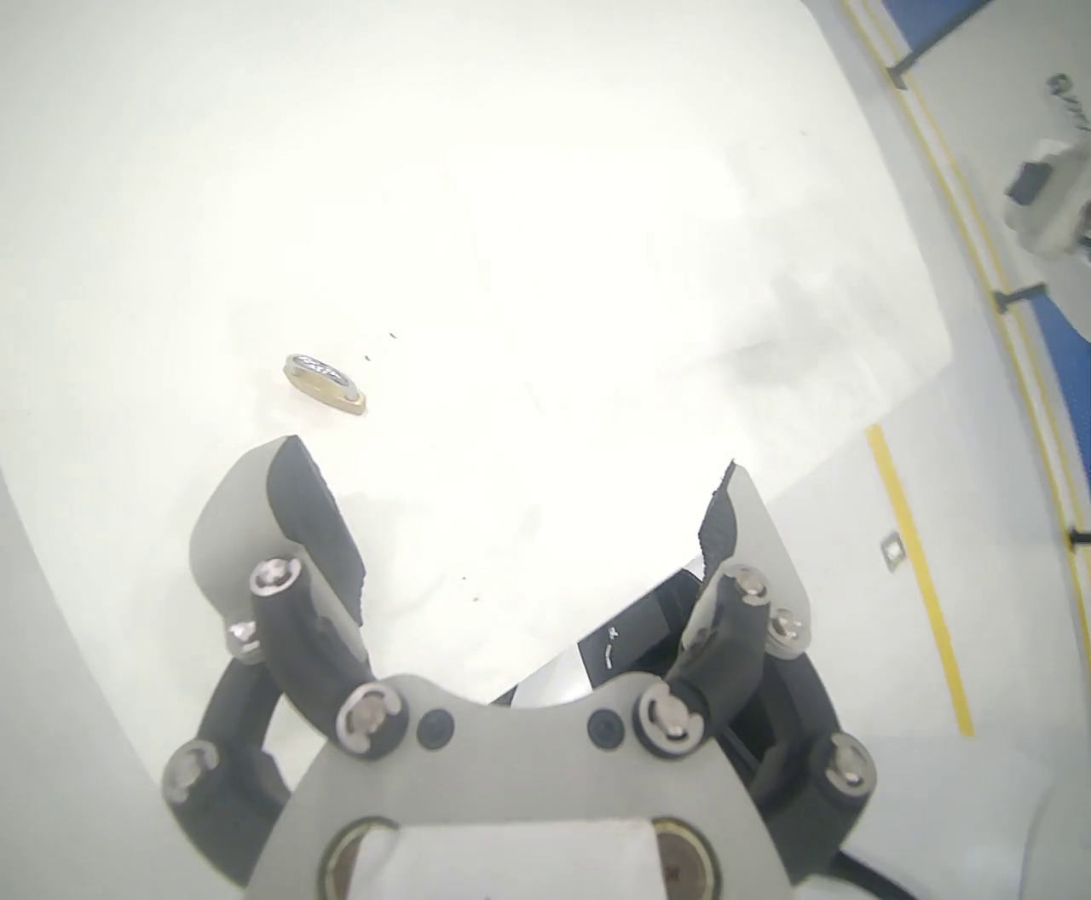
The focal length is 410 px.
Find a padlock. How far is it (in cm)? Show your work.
Position in the image: (325, 385)
Endpoints: (284, 363), (366, 404)
Size in pixels = √((366 - 284)² + (404 - 363)²) = 92 px
True size ≈ 5.1 cm
Distance from the camera = focal length × true size / size in pixels = 410 × 5.1 / 92 = 22.7 cm
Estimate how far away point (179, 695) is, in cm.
21.2
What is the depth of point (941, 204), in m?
2.14
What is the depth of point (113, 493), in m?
0.21
